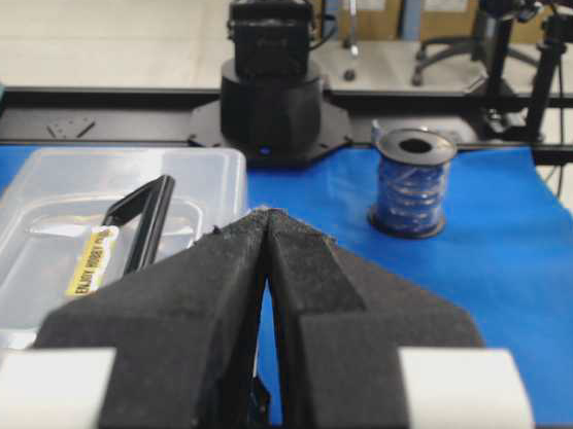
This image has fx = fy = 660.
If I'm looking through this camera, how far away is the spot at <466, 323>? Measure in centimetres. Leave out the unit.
6.3
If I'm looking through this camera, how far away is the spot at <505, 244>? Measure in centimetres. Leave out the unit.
56.3
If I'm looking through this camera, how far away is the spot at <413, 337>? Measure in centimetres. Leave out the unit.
6.2
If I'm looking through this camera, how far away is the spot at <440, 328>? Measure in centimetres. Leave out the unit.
6.2
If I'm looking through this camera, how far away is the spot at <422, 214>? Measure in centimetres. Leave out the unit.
56.0
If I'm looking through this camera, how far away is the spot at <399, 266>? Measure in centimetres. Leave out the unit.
53.4
